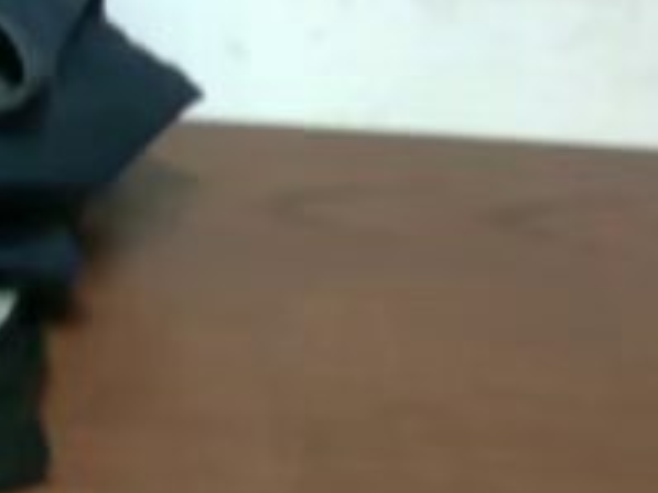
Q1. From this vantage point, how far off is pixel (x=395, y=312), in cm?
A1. Roughly 46.2 cm from the viewpoint.

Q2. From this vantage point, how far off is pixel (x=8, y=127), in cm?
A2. Roughly 36.2 cm from the viewpoint.

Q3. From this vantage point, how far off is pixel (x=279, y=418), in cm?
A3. Roughly 39.0 cm from the viewpoint.

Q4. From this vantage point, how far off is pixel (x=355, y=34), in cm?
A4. Roughly 60.5 cm from the viewpoint.

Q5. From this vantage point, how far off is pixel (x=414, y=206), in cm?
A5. Roughly 55.1 cm from the viewpoint.

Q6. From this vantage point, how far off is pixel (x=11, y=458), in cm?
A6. Roughly 34.0 cm from the viewpoint.

